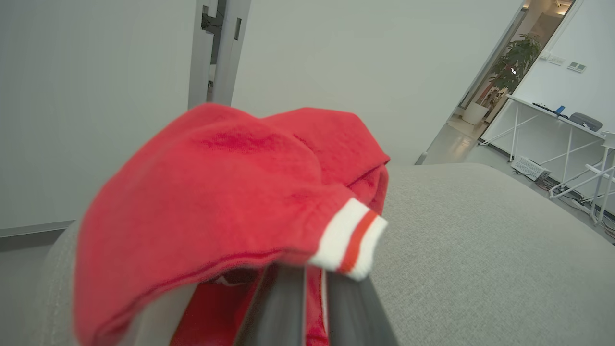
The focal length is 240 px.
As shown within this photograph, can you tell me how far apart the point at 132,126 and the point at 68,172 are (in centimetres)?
13.6

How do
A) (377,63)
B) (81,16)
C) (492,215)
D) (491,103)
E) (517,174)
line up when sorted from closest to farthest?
(81,16) < (492,215) < (377,63) < (517,174) < (491,103)

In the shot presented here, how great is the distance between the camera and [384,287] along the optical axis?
0.663ft

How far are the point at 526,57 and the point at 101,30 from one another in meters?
4.238

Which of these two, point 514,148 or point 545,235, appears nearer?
point 545,235

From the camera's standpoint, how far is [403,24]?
0.587m

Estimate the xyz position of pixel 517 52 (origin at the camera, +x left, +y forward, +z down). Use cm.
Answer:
(-275.8, 295.8, -158.4)

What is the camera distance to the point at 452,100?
3.066ft

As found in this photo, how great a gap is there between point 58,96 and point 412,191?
56.3 centimetres

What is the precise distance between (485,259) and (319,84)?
1.531ft

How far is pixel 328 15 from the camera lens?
0.477m

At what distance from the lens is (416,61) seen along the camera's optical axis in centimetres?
69.3

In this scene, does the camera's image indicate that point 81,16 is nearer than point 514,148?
Yes

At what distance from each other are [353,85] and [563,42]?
3.117m

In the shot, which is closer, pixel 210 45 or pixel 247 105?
pixel 210 45

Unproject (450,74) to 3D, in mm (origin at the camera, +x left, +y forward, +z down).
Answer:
(-508, 823, -351)

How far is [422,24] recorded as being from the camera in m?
0.617

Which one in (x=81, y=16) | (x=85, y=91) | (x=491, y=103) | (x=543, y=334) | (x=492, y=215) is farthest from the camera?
(x=491, y=103)

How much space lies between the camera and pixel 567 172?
7.466 feet

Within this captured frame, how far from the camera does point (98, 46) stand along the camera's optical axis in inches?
12.79

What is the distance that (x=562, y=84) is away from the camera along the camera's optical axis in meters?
2.239

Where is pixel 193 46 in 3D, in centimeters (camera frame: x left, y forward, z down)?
(19.2, 39.1, -21.4)

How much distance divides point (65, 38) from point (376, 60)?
1.998 ft
